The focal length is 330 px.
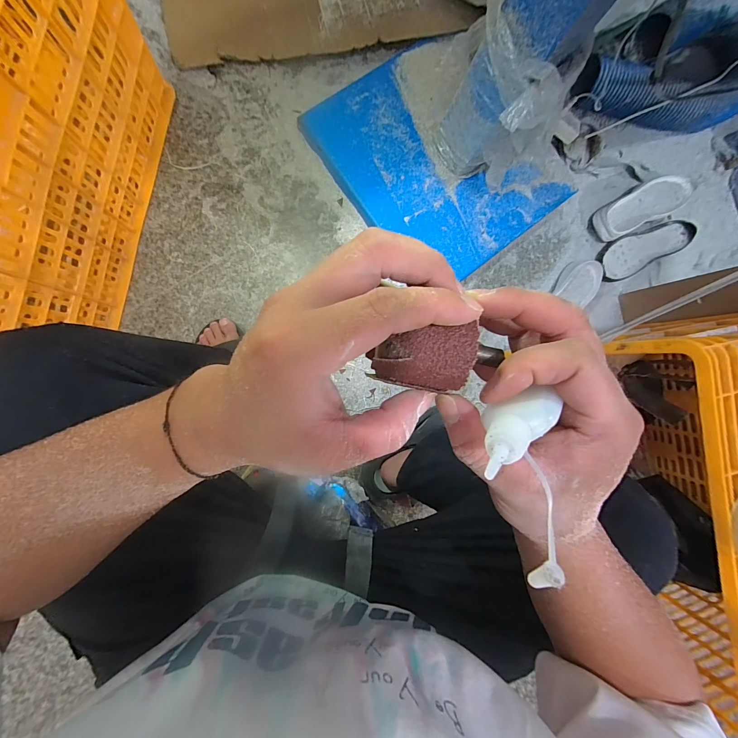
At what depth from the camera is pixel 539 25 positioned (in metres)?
0.457

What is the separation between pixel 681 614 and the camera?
0.756m

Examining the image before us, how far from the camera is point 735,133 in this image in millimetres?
919

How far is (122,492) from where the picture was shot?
0.170m

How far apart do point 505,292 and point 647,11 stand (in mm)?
1251

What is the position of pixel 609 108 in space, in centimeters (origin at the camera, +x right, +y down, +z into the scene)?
(62.1, -67.2, 85.5)

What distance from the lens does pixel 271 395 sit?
0.411ft

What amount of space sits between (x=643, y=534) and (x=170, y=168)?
996 mm

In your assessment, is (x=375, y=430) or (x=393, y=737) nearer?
(x=375, y=430)

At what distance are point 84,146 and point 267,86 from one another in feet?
1.388

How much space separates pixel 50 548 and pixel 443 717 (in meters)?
0.237

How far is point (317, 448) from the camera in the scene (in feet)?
0.449

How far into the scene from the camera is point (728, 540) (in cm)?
40.2

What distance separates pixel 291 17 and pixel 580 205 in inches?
32.57

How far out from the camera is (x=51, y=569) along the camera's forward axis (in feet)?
0.596

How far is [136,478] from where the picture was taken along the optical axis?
16.8 centimetres

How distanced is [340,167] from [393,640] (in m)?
0.827

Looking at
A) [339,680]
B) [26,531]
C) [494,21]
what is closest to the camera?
[26,531]

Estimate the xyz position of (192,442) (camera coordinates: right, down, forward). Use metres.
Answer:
(-0.087, 0.036, 0.163)

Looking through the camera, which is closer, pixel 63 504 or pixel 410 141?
pixel 63 504

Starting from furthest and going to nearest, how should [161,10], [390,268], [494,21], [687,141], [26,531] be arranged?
[687,141]
[161,10]
[494,21]
[26,531]
[390,268]

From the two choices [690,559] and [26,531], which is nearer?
[26,531]

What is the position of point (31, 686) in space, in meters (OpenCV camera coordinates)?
(-0.687, 0.647, 0.675)
